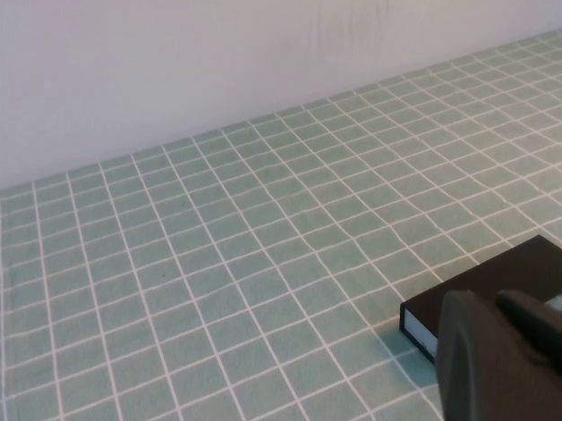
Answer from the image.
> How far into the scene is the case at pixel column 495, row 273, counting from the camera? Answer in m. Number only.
0.500
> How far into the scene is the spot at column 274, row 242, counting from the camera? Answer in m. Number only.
0.630
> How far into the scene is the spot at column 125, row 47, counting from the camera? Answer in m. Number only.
0.737
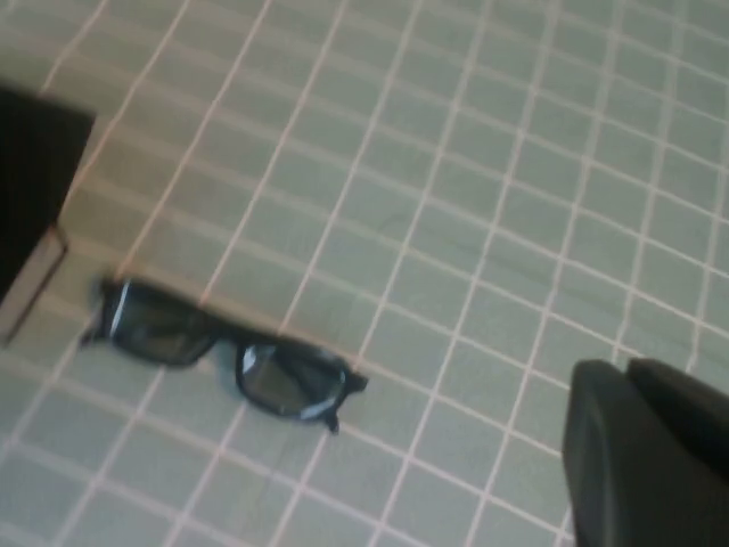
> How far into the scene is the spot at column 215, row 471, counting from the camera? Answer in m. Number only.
0.392
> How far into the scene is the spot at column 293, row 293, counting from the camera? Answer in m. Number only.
0.451
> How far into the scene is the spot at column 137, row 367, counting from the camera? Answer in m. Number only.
0.407
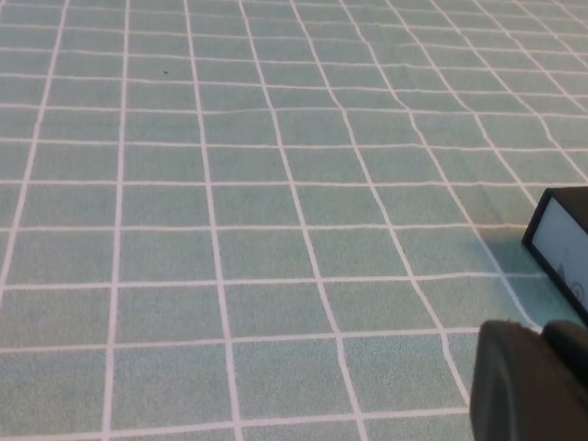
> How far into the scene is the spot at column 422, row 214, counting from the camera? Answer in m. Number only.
0.369
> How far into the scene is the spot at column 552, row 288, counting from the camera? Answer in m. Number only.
0.332
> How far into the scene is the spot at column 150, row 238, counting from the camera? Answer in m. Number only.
0.326
